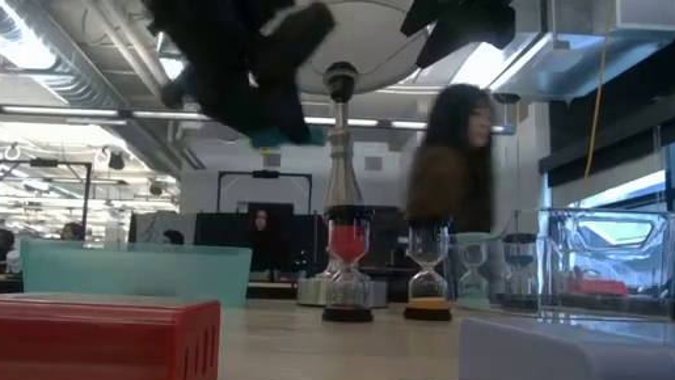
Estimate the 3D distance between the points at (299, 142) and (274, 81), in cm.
8.9
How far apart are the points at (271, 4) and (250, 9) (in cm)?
2.7
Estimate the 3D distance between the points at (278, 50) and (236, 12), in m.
0.076
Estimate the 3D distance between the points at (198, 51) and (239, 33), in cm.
3.3
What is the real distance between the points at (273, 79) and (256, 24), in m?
0.068
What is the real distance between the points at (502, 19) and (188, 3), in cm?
32.3
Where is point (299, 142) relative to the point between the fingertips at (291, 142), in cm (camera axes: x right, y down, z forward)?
0.7, 0.4, -1.9
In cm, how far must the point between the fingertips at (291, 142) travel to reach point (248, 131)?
4.0
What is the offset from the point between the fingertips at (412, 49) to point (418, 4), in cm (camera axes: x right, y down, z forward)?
-0.5, -2.0, -4.2
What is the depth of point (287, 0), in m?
0.351
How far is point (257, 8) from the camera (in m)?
0.325
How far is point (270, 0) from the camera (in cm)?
33.8
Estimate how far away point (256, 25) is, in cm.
32.7
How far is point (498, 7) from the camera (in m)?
0.426
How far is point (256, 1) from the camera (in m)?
0.324
